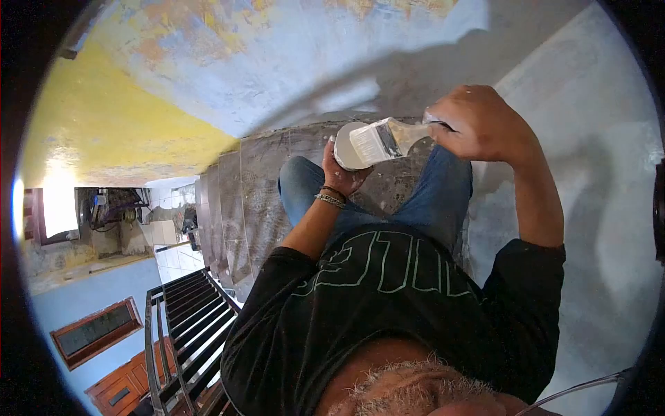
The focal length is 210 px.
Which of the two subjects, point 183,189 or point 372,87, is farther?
point 183,189

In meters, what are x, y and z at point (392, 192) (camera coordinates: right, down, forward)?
(0.197, -0.069, 0.851)

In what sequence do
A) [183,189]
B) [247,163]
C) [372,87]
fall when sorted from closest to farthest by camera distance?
[372,87] < [247,163] < [183,189]

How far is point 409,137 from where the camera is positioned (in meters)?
0.26

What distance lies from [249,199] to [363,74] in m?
0.70

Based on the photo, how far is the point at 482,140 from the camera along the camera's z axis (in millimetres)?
164

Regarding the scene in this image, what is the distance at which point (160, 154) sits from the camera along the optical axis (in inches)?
32.96

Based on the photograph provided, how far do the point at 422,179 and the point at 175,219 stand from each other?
2828mm

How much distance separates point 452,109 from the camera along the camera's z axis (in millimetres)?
173

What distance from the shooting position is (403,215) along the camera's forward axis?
559mm

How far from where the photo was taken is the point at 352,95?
0.63 metres

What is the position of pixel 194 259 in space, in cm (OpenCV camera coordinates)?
(-181.0, 59.7, 205.7)

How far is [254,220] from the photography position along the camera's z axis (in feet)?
2.94

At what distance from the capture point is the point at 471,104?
0.16m

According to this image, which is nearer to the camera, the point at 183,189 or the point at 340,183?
the point at 340,183

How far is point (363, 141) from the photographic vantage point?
31.8 centimetres

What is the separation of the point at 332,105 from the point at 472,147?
2.078 feet

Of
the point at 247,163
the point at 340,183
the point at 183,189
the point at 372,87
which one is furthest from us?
the point at 183,189

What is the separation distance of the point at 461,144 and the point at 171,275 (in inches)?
121.94

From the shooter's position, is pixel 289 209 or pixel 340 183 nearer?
pixel 340 183

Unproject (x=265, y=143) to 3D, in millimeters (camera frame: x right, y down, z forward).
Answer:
(-350, -296, 878)

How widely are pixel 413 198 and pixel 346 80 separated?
387 millimetres

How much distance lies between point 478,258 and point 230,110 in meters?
1.09
